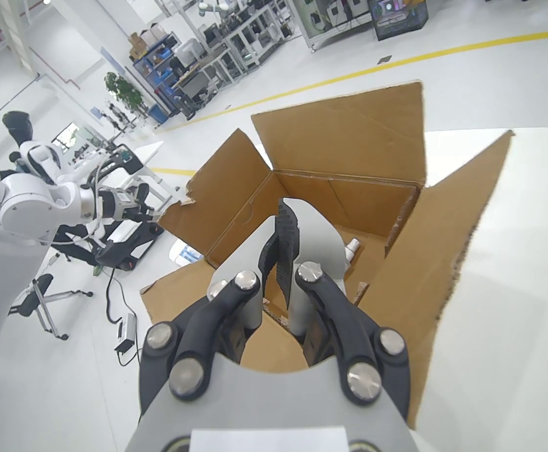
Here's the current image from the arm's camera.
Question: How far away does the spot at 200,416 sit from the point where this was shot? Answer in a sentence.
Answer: It's roughly 0.05 meters from the lens.

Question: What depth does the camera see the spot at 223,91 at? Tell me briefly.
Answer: Around 5.03 meters.

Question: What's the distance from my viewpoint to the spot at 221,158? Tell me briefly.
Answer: About 0.43 meters from the camera.

